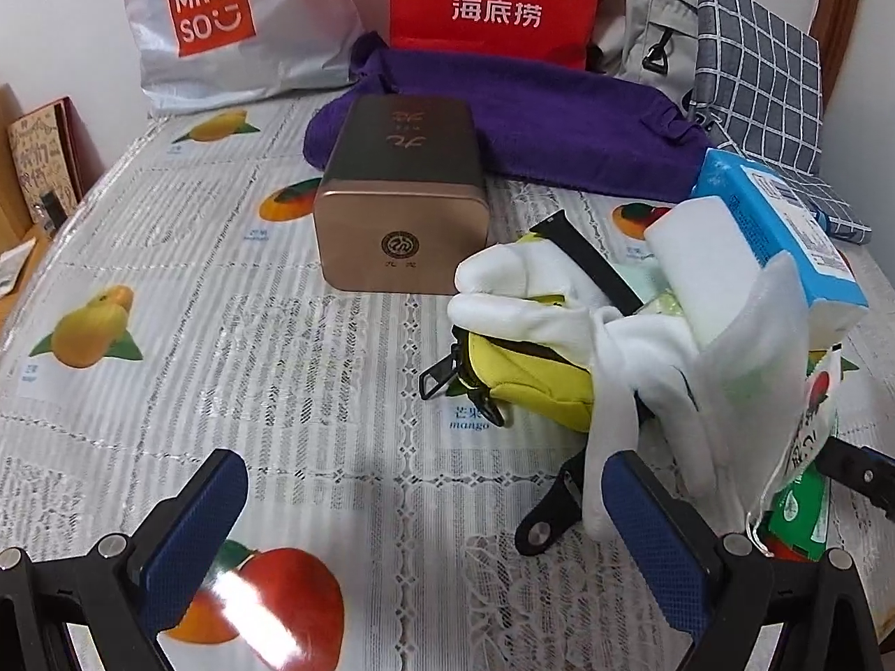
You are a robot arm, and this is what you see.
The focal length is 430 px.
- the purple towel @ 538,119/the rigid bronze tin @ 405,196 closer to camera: The rigid bronze tin
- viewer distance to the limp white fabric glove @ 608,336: 18 cm
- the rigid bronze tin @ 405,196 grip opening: 8 cm
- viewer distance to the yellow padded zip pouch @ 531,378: 17 cm
